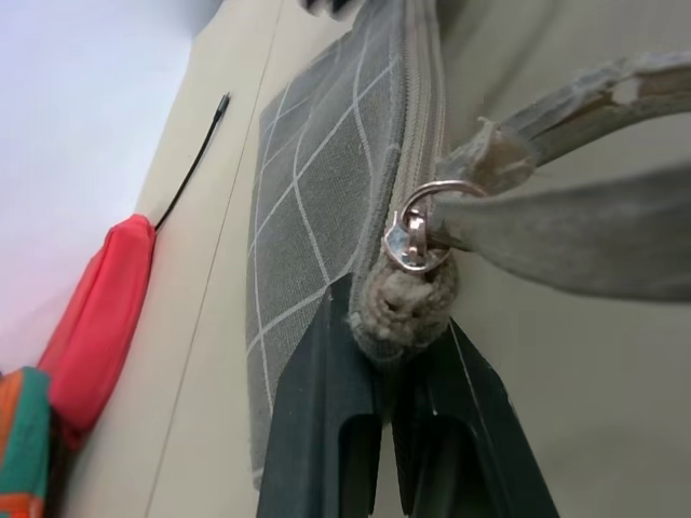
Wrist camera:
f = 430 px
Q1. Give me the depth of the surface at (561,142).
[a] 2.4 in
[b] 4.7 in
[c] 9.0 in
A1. [a] 2.4 in

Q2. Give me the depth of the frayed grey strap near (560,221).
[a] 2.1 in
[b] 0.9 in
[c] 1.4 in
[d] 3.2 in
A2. [a] 2.1 in

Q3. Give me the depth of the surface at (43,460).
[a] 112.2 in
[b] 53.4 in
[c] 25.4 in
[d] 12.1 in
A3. [d] 12.1 in

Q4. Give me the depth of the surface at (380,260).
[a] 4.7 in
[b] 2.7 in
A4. [b] 2.7 in

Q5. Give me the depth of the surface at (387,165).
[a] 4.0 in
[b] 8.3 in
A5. [a] 4.0 in

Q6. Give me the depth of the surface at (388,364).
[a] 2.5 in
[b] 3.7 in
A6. [a] 2.5 in

